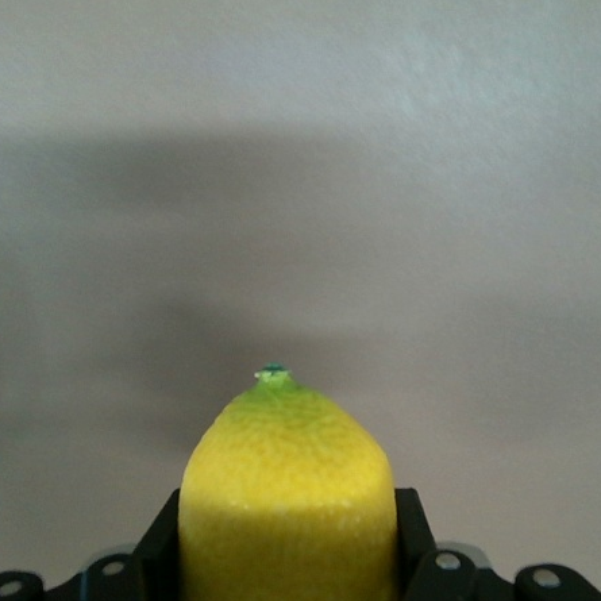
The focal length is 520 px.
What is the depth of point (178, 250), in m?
0.250
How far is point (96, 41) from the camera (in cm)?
21.9
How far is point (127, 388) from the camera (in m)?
0.274
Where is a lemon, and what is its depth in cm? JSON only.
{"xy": [289, 504], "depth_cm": 11.7}
